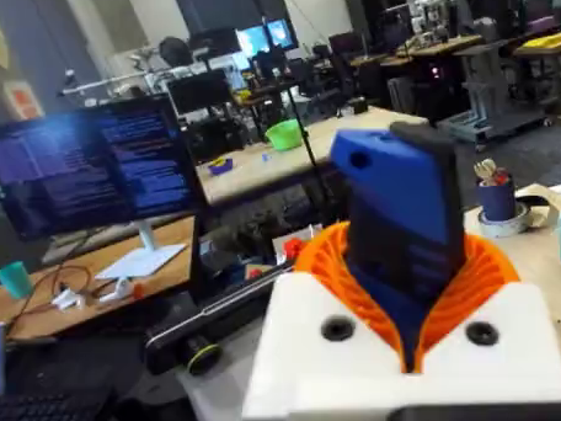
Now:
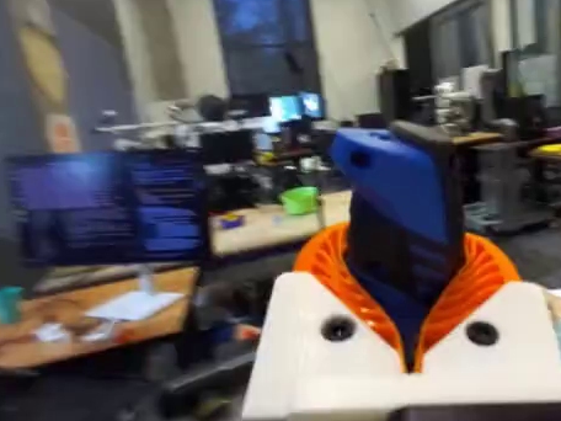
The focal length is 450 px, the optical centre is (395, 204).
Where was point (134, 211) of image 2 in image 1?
[114, 169]
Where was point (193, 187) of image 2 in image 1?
[168, 136]
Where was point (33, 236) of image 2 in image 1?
[17, 210]
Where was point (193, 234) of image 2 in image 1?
[180, 184]
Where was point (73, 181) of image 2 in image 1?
[43, 148]
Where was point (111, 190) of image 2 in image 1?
[83, 151]
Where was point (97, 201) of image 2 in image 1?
[73, 165]
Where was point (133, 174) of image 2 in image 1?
[104, 131]
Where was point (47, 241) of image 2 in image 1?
[33, 213]
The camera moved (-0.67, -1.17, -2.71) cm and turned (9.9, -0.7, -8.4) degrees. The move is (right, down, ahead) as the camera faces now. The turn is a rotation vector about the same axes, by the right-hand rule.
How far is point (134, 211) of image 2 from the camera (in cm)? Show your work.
Same point in image 1: (114, 169)
Lens distortion: small
Without the rotation = (114, 169) rotated by (-9.9, 0.7, 8.4) degrees = (126, 207)
Parallax in x = 126 - 134 = -8 px, too small to triangulate
Depth by eye ≈ 118.5 cm
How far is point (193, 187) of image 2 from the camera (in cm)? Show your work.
Same point in image 1: (168, 136)
Lens distortion: small
Without the rotation = (168, 136) rotated by (-9.9, 0.7, 8.4) degrees = (185, 183)
Parallax in x = 185 - 193 = -8 px, too small to triangulate
Depth by eye ≈ 118.2 cm
